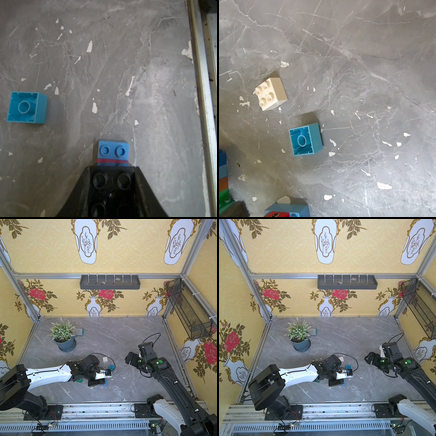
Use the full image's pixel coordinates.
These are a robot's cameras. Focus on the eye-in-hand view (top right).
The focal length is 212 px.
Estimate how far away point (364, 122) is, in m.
0.244
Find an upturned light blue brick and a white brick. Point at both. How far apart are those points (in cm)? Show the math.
Upturned light blue brick: at (306, 139), depth ≈ 25.6 cm
White brick: at (270, 94), depth ≈ 27.7 cm
Offset across the image ≈ 7.1 cm
Depth offset = 27.7 - 25.6 = 2.1 cm
Straight-line distance = √(offset across the image² + depth offset²) = √(7.1² + 2.1²) = 7.4 cm
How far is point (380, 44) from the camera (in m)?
0.232
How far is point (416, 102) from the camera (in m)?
0.218
